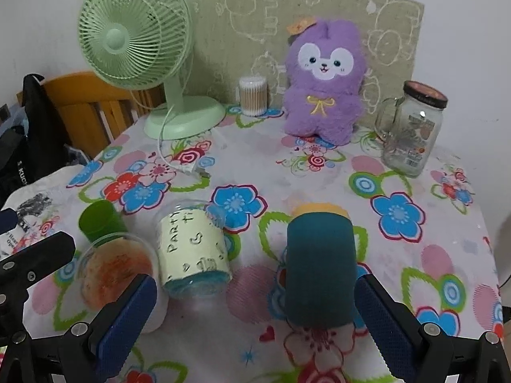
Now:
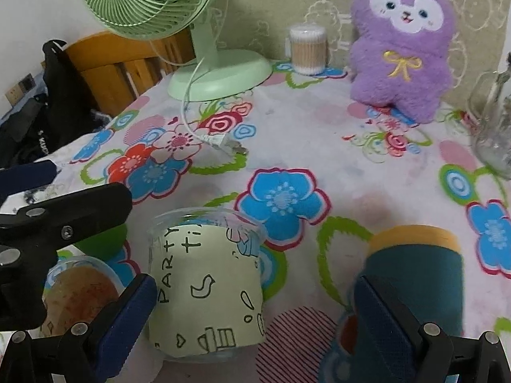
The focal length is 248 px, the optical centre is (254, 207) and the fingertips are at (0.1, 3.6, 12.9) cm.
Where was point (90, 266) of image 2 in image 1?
[121, 239]
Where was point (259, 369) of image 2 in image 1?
[229, 306]
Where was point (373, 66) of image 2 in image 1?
[299, 107]
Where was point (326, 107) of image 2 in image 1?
[265, 141]
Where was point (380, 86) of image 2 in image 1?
[304, 121]
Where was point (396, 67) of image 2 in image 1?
[315, 106]
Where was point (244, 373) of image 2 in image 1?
[220, 310]
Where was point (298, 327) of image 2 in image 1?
[251, 277]
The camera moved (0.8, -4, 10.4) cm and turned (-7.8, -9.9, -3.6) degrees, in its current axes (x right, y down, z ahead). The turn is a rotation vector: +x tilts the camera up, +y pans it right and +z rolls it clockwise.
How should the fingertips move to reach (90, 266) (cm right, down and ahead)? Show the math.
Match in image 1: (121, 239)
Lens distortion: too large to triangulate
Depth by eye ≈ 11.3 cm
Right of the camera ≈ -9.2 cm
Down from the camera ≈ 3.3 cm
Offset = (right, down, depth) - fingertips = (-9.2, 3.3, 11.3) - (0.1, 3.6, 12.9) = (-9.3, -0.3, -1.6) cm
Between the fingers? no
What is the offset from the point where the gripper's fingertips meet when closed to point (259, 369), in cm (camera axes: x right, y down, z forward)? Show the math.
Match in image 1: (229, 306)
Lens distortion: too large to triangulate
Depth by eye ≈ 13.3 cm
Right of the camera ≈ 0.3 cm
Down from the camera ≈ 10.3 cm
Offset = (right, down, depth) - fingertips = (0.3, 10.3, 13.3) - (0.1, 3.6, 12.9) = (0.2, 6.7, 0.4) cm
Between the fingers? no
